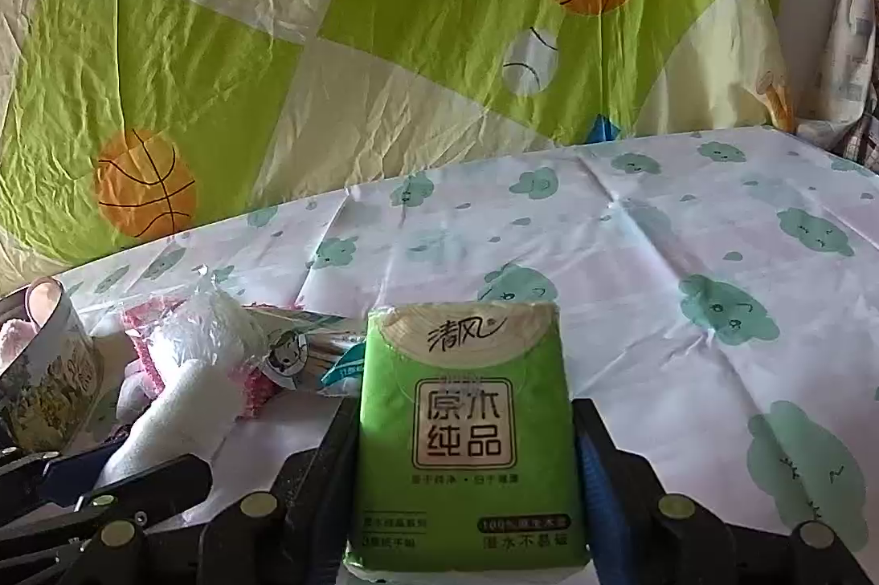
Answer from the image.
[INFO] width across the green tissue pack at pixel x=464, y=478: 4.7 centimeters
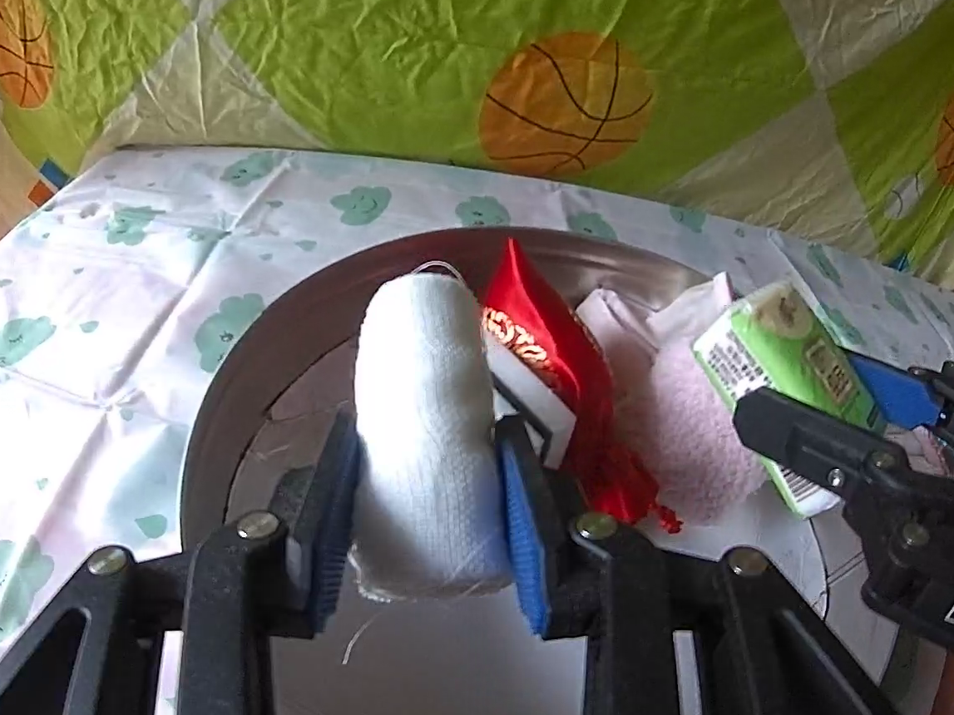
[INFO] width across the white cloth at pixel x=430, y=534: 2.8 centimeters
